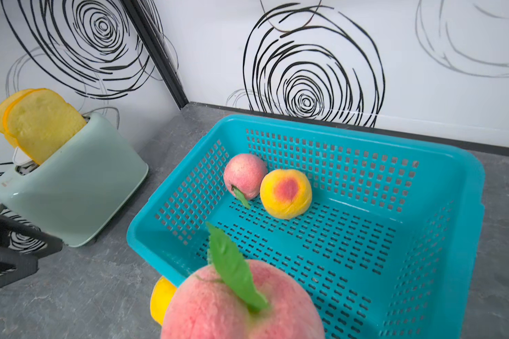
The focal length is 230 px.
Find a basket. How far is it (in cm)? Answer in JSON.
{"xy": [379, 249], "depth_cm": 30.3}
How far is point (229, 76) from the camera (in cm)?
59.9
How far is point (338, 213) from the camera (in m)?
0.35
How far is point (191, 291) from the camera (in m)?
0.09
